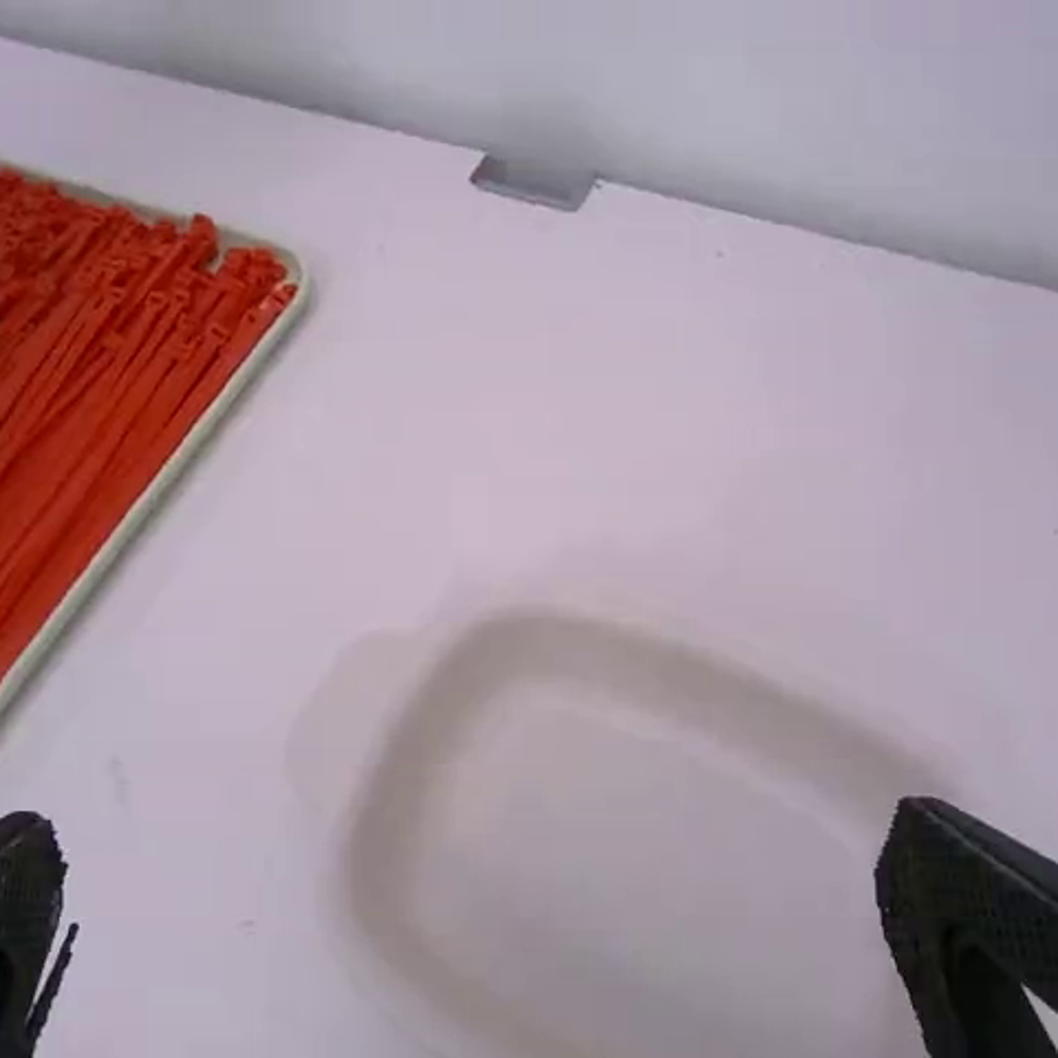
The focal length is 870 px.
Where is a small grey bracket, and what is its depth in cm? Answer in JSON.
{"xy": [532, 181], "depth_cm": 47.7}
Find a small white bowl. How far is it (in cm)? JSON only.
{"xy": [620, 838], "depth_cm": 29.0}
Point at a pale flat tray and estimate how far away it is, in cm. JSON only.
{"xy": [56, 627], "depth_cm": 33.2}
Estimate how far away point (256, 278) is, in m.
0.423
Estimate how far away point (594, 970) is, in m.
0.269
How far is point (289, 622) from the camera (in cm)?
33.9
